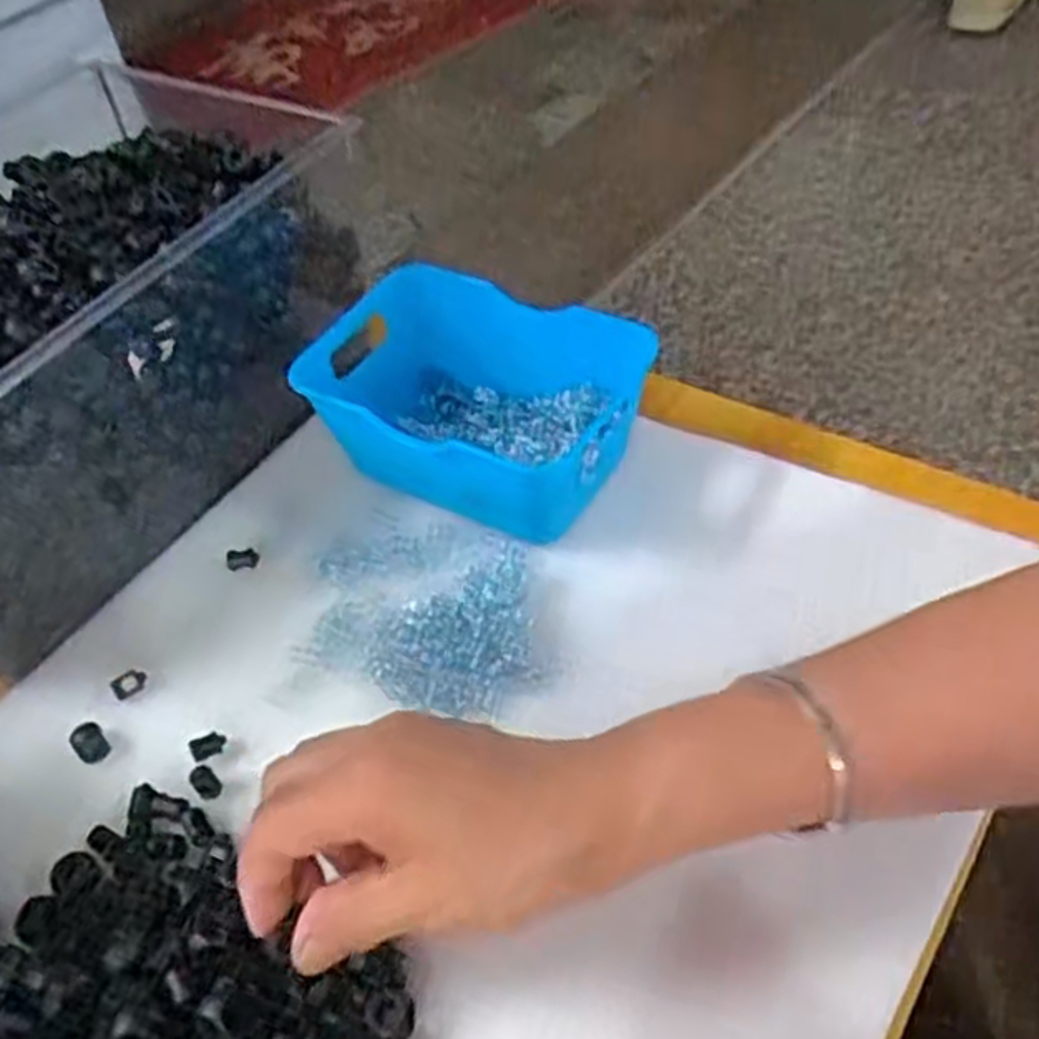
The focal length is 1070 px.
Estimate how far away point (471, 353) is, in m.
0.487
